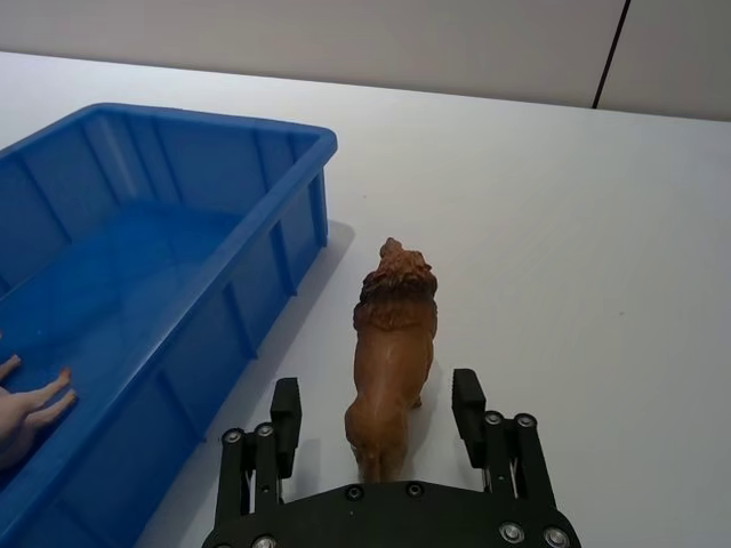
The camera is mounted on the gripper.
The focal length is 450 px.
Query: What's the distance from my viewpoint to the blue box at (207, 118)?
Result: 28.1 centimetres.
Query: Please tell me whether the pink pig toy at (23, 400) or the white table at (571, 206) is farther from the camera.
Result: The white table.
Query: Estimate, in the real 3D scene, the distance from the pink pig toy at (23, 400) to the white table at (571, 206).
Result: 34.1 centimetres.
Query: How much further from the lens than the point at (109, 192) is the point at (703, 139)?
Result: 6.7 centimetres.
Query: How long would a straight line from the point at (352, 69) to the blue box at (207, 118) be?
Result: 27.5 centimetres.
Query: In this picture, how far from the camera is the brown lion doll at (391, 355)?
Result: 16.5 centimetres.
